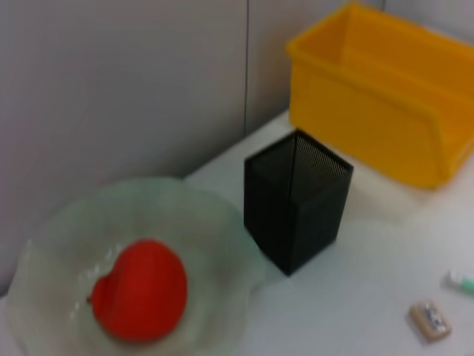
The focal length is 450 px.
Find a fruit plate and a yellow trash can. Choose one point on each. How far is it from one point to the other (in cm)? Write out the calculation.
Fruit plate: pixel (75, 250), depth ≈ 43.7 cm
Yellow trash can: pixel (397, 104), depth ≈ 46.1 cm
Offset in the image plane ≈ 35.0 cm
Depth offset = 46.1 − 43.7 = 2.4 cm
Distance = √(offset in the image plane² + depth offset²) = √(35.0² + 2.4²) = 35.1 cm
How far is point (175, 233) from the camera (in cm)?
47.0
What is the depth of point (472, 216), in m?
0.504
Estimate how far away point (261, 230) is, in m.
0.446
